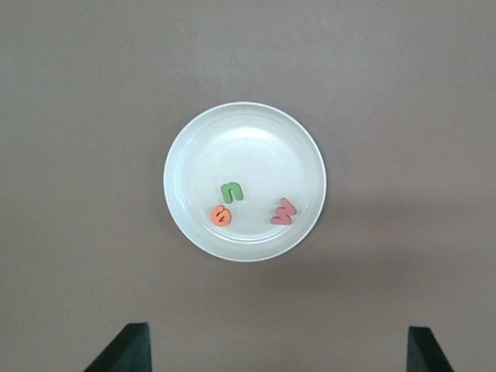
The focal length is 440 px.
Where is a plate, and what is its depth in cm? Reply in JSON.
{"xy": [245, 174], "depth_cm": 55.6}
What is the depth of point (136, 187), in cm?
55.9
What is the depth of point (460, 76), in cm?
54.4
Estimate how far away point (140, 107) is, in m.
0.545
